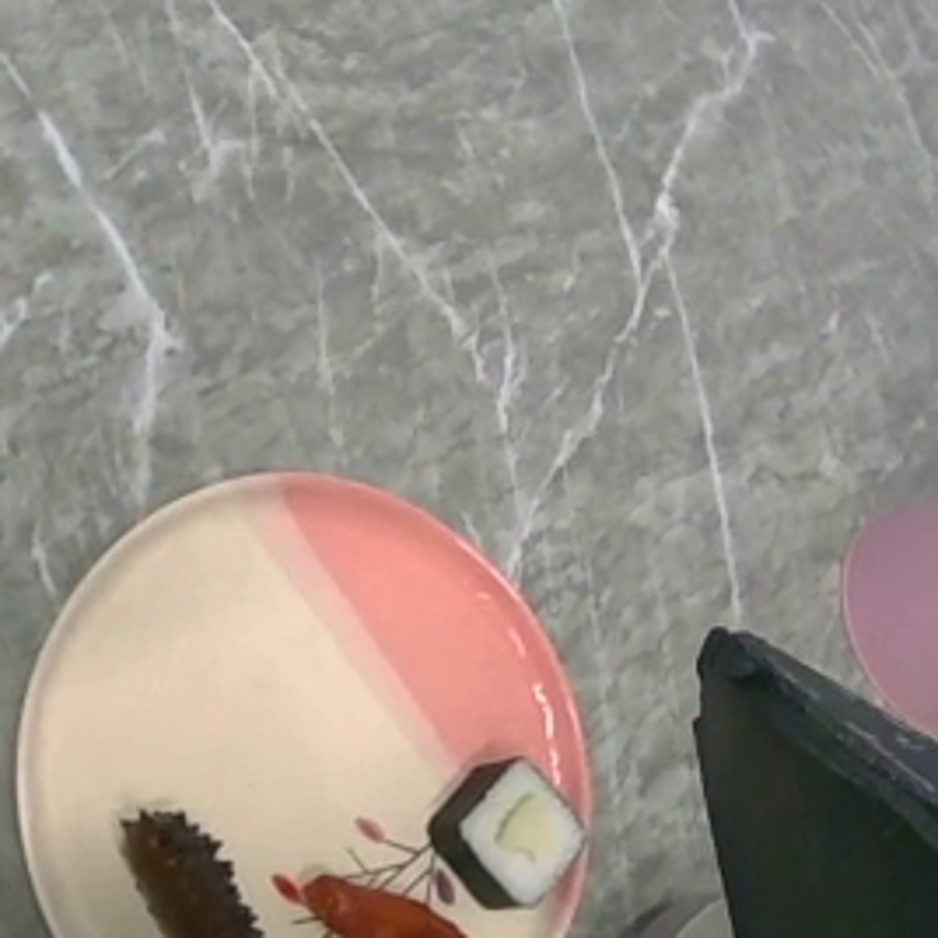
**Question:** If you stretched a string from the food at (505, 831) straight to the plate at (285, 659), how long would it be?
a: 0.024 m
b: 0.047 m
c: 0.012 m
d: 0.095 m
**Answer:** d

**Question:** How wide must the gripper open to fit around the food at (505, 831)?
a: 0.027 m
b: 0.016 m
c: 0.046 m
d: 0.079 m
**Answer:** c

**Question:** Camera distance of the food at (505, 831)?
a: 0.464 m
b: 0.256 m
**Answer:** a

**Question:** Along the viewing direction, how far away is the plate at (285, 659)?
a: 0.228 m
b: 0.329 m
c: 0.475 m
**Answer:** c

